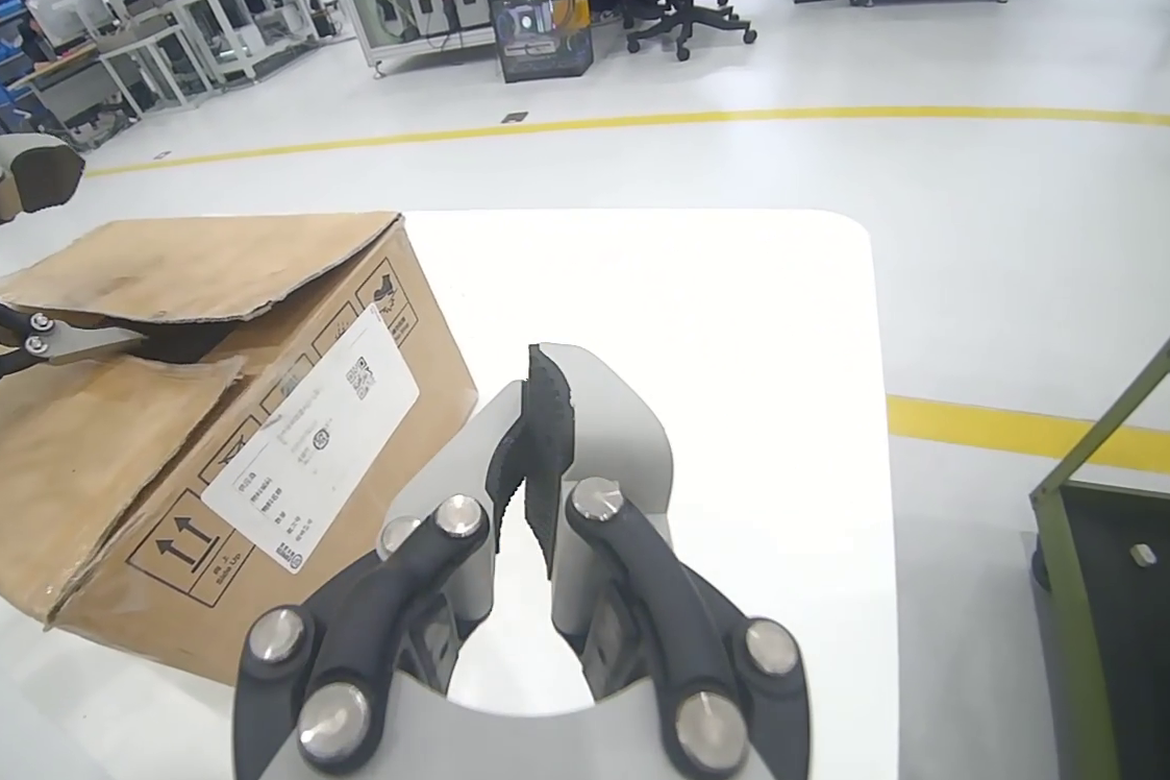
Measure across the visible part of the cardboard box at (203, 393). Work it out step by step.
Physical size ≈ 22.8 cm
Endpoints: (12, 602), (369, 213)
Apparent size = √((369 − 12)² + (602 − 213)²) = 528 px
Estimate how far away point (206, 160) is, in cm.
305.4
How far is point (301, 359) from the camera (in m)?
0.24
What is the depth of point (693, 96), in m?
2.12
